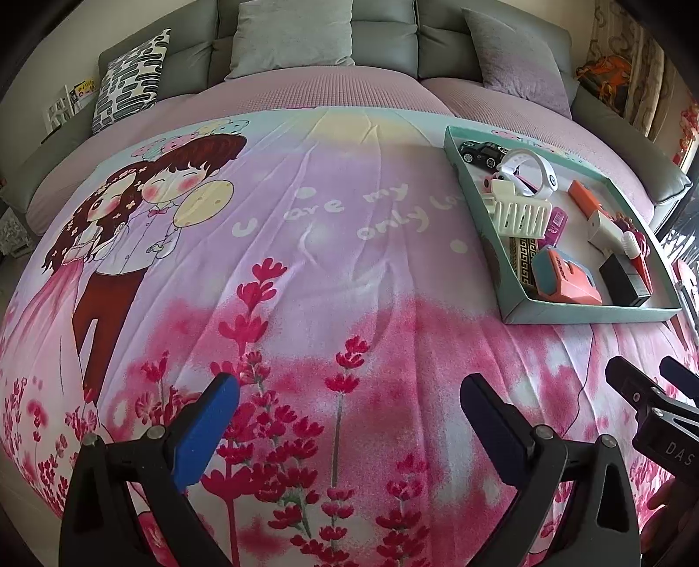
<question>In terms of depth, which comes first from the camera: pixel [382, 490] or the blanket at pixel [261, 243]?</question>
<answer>pixel [382, 490]</answer>
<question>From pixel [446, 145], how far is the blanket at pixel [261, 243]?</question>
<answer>0.225 metres</answer>
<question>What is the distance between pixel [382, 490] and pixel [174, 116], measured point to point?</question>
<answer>0.749 metres</answer>
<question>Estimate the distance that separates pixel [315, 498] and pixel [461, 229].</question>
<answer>0.205 metres</answer>
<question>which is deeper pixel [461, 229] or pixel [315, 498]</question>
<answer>pixel [461, 229]</answer>
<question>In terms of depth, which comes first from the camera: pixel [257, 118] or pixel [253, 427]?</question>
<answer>pixel [253, 427]</answer>
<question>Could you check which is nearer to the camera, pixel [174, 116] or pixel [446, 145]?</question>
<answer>pixel [446, 145]</answer>
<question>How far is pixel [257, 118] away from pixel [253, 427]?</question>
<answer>0.403 metres</answer>
